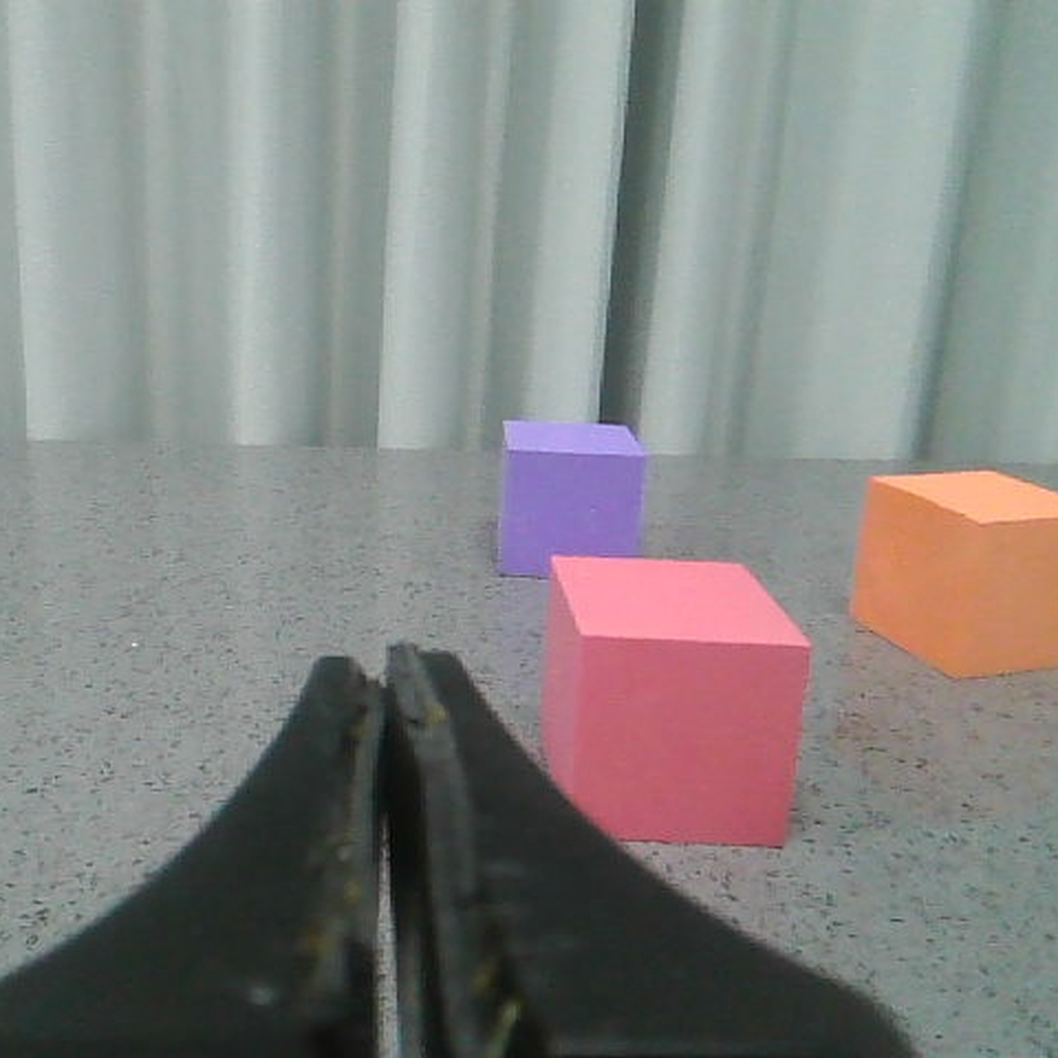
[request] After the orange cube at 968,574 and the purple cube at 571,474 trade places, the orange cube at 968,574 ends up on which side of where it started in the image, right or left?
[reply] Left.
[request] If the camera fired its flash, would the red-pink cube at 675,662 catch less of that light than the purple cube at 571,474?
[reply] No.
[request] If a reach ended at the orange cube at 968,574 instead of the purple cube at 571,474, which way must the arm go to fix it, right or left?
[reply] Left.
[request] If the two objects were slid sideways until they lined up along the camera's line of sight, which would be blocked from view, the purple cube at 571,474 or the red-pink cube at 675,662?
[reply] The purple cube.
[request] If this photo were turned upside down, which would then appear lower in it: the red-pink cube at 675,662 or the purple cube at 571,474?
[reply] The purple cube.
